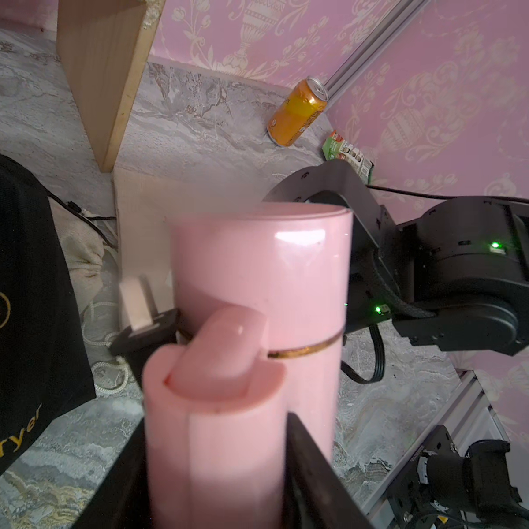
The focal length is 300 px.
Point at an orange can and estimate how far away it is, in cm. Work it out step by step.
Pixel: (305, 103)
Edges: (284, 100), (311, 123)
Size in the image = sqrt((311 - 284)**2 + (123 - 100)**2) = 35 px
True size ~ 6.3 cm
Distance from the camera = focal length * true size / size in the image = 300 * 6.3 / 35 = 54.0 cm
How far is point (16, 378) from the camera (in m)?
0.202
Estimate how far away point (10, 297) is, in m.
0.206
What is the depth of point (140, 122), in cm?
44.8
